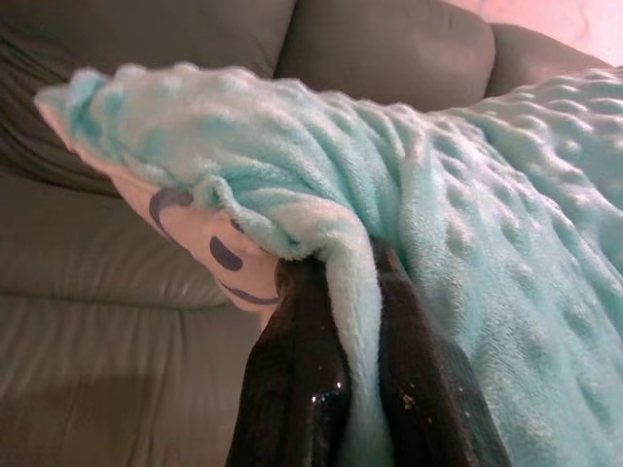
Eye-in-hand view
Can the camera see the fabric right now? yes
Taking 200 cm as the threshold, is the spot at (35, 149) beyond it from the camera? no
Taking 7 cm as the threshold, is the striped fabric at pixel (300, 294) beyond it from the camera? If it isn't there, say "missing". missing
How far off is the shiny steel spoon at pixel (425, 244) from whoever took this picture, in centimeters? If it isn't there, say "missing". missing
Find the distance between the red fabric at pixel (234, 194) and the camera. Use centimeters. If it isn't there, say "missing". missing
